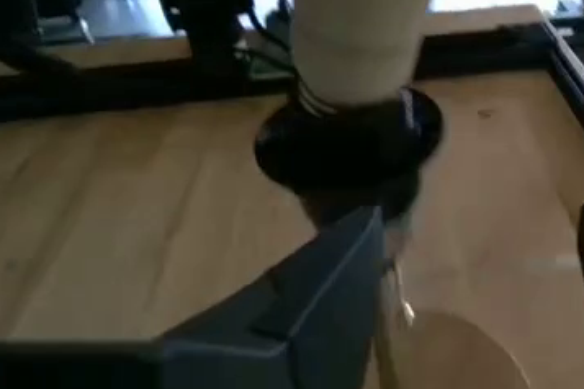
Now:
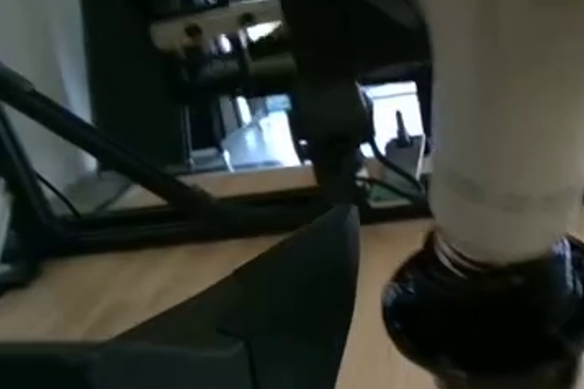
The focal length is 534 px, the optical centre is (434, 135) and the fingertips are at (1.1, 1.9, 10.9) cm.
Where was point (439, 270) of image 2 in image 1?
[303, 115]
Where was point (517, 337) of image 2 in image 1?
[367, 170]
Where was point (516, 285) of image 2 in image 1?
[364, 123]
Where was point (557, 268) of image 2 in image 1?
[398, 112]
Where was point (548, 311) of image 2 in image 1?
[391, 142]
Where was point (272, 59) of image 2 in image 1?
out of view
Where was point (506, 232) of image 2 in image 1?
[352, 79]
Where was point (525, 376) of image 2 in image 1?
[372, 189]
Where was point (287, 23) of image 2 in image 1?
out of view
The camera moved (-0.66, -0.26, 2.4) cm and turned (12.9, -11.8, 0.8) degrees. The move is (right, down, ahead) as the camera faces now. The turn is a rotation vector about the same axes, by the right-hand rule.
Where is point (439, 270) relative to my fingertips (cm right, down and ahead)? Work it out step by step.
Match in image 1: (303, 115)
Lens distortion: small
With the camera's turn undone = (303, 115) rotated by (-12.9, 11.8, -0.8) degrees = (415, 237)
Shift in y = 237 - 270 = -33 px
Pixels from centre = 237 - 135 = 102 px
Depth = (focal length * move down - pixels from centre * move ahead) / shift = (534 * (-0.26) - 102 * 2.4) / (-33) = (-138.84 - 244.8) / (-33) = -383.64 / (-33) = 11.6 cm
Right of the camera = (x - centre x) * depth / focal length = (439 - 434) * 11.6 / 534 = 0.1 cm
Down from the camera = (y - centre y) * depth / focal length = (270 - 135) * 11.6 / 534 = 2.9 cm
Offset = (right, down, depth) - fingertips = (0.1, 2.9, 11.6) - (1.1, 1.9, 10.9) = (-1.0, 1.0, 0.7) cm
Is that point where the fingertips would close? maybe
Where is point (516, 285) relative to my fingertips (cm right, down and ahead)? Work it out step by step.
Match in image 1: (364, 123)
Lens distortion: small
With the camera's turn undone = (364, 123) rotated by (-12.9, 11.8, -0.8) degrees = (475, 245)
Shift in x = 475 - 516 = -41 px
Pixels from centre = 475 - 434 = 41 px
Depth = (focal length * move right - pixels from centre * move ahead) / shift = (534 * (-0.66) - 41 * 2.4) / (-41) = (-352.44 - 98.4) / (-41) = -450.84 / (-41) = 11.0 cm
Right of the camera = (x - centre x) * depth / focal length = (516 - 434) * 11.0 / 534 = 1.7 cm
Down from the camera = (y - centre y) * depth / focal length = (285 - 135) * 11.0 / 534 = 3.1 cm
Offset = (right, down, depth) - fingertips = (1.7, 3.1, 11.0) - (1.1, 1.9, 10.9) = (0.6, 1.2, 0.1) cm
Is that point where the fingertips would close? maybe
